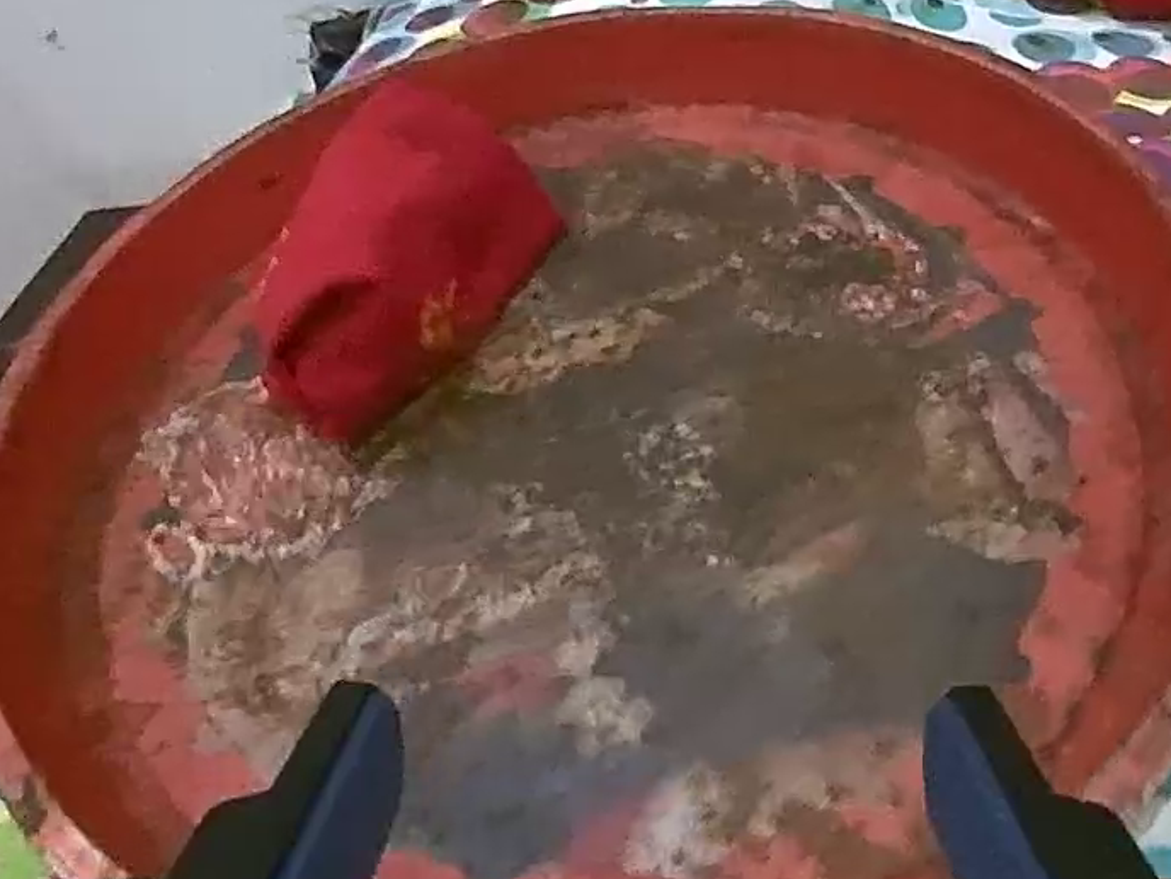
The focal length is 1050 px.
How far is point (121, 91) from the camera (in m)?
0.62
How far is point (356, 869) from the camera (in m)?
0.10
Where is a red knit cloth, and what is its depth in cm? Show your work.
Location: (417, 222)
Endpoints: (298, 199), (482, 338)
Apparent size = sqrt((482 - 298)**2 + (338 - 199)**2) = 231 px
Real size ~ 6.4 cm
Depth = focal length * real size / apparent size = 1050 * 6.4 / 231 = 29.1 cm
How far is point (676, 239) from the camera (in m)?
0.32
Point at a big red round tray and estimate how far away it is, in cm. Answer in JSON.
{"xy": [870, 399], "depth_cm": 25.8}
